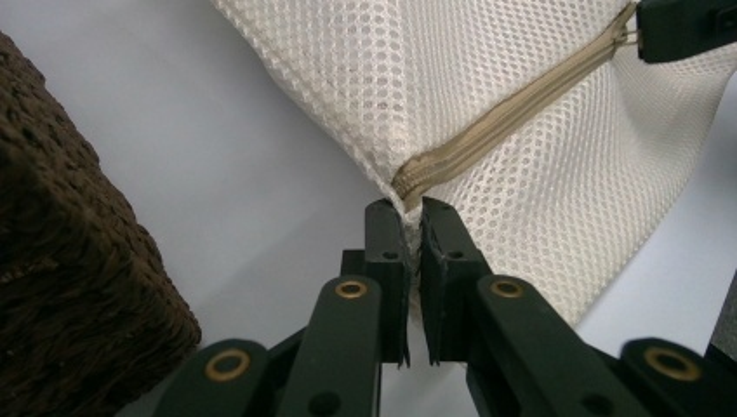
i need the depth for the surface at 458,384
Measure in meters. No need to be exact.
About 0.12 meters
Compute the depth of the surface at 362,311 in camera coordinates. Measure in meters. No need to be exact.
About 0.06 meters
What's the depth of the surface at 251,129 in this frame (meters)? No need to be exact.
About 0.17 meters
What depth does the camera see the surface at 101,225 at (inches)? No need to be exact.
About 3 inches
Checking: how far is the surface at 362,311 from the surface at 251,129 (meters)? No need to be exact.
About 0.13 meters
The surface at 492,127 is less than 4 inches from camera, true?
No
